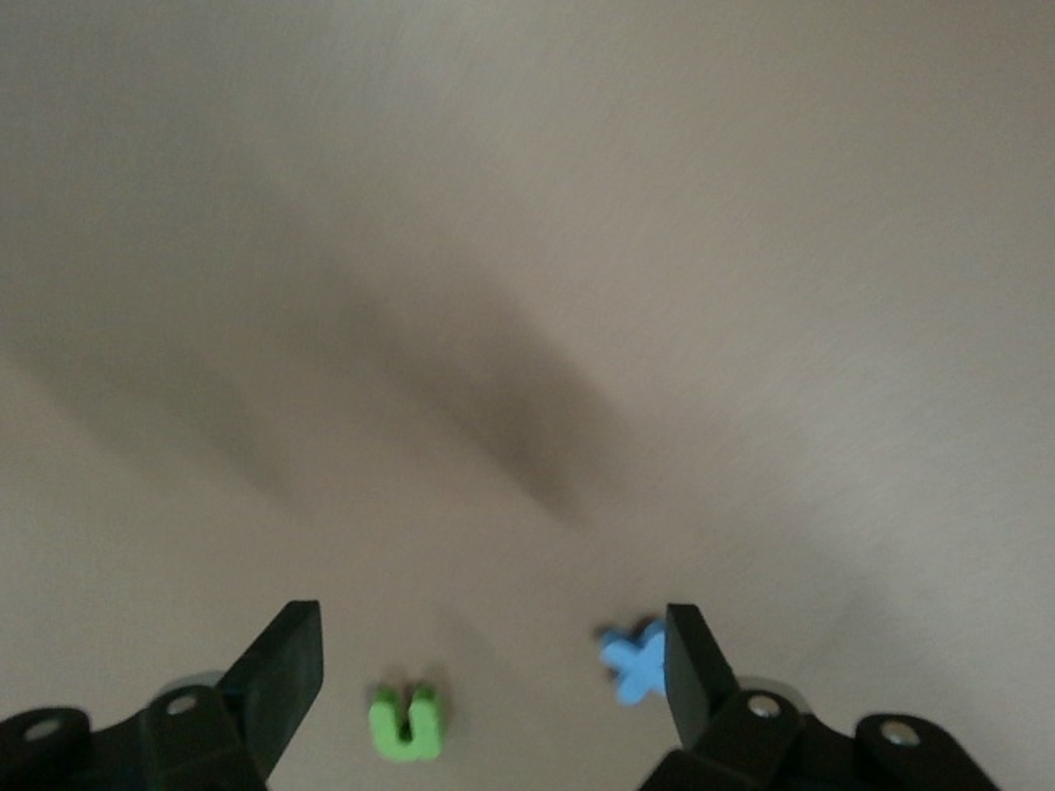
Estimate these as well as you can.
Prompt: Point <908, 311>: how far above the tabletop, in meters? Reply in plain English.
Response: It's 0.000 m up.

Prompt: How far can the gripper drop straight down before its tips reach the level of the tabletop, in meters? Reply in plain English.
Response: The tips are 0.048 m up.

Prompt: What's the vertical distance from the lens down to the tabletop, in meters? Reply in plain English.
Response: The camera is at 0.193 m.

